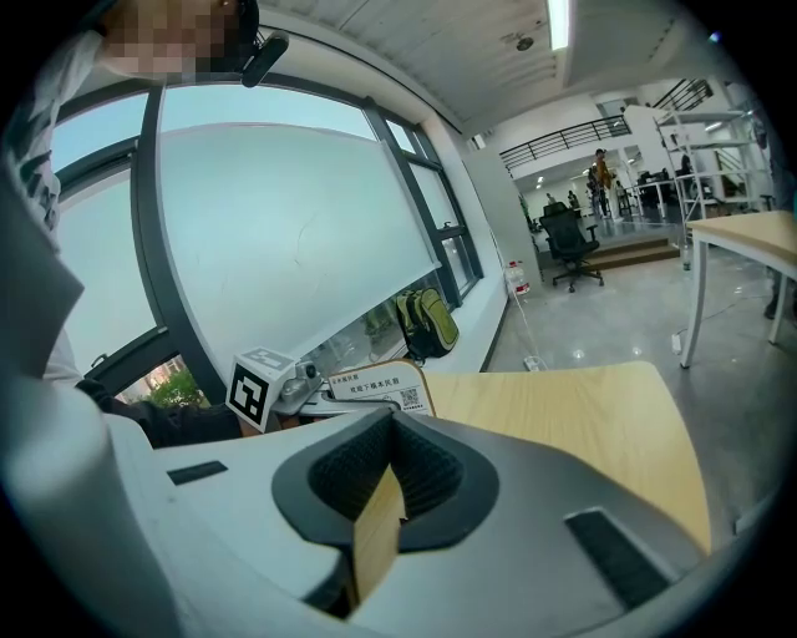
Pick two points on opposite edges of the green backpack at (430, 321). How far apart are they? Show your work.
Real size ~ 28.8 cm
Edge pixels: (402, 331), (449, 315)
Apparent size = sqrt((449 - 402)**2 + (331 - 315)**2) = 50 px
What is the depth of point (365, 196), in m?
1.115
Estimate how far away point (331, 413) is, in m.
0.175
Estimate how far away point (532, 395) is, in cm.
20.7
